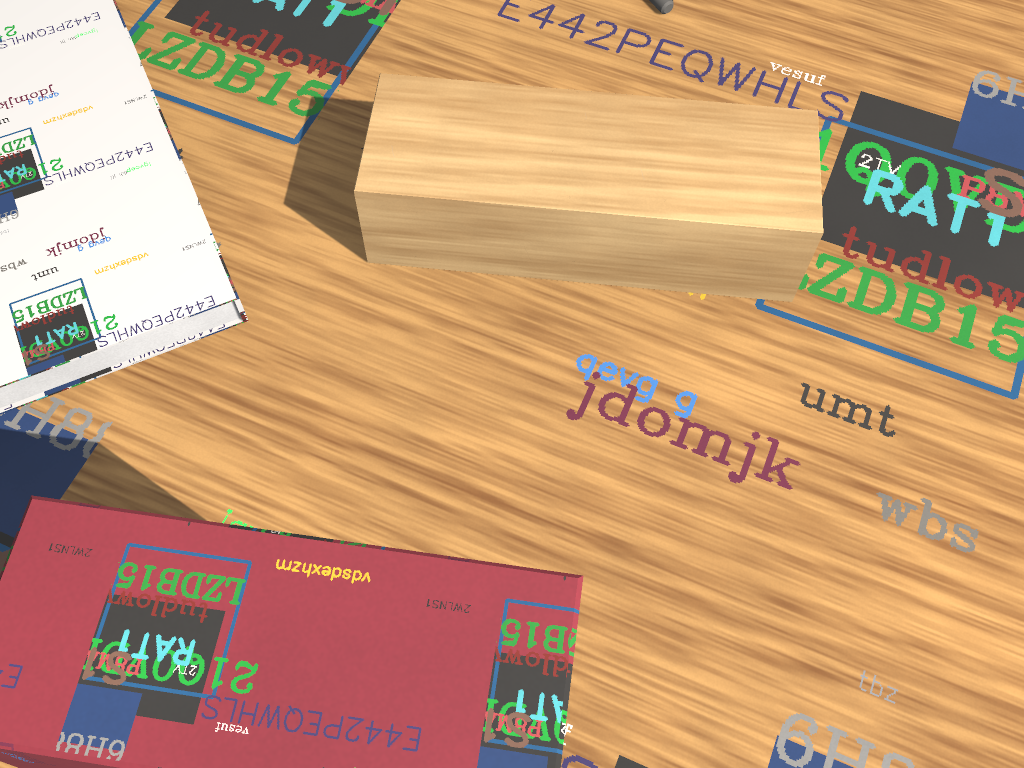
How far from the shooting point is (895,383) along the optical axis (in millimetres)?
389

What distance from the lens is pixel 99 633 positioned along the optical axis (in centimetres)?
15.4

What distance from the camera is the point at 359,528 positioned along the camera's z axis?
1.180 feet

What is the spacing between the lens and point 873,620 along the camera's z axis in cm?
34.6

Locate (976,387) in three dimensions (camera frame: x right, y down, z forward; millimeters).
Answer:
(173, 1, 388)

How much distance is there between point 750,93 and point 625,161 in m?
0.110

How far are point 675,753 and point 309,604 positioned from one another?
20.6 cm

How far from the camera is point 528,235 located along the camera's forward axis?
0.385 metres

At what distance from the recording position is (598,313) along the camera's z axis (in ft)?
1.318

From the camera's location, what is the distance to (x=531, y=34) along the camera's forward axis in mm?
472

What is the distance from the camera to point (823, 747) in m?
0.327

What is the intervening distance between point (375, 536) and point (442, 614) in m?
0.207

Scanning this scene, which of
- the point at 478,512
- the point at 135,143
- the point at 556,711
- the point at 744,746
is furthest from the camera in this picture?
the point at 135,143

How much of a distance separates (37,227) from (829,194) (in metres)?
0.315

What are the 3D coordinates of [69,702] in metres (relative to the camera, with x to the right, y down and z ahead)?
(-0.063, 0.046, 0.149)

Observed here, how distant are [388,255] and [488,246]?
4.1cm

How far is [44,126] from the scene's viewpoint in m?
0.422

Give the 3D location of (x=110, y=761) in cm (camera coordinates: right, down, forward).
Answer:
(-5.6, 5.3, 14.6)

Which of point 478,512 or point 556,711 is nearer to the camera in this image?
point 556,711

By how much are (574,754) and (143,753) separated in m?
0.203

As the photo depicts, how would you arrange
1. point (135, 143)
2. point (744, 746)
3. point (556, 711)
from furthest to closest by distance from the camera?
point (135, 143) → point (744, 746) → point (556, 711)

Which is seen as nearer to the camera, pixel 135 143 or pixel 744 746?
pixel 744 746

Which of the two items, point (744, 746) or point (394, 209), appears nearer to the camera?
point (744, 746)
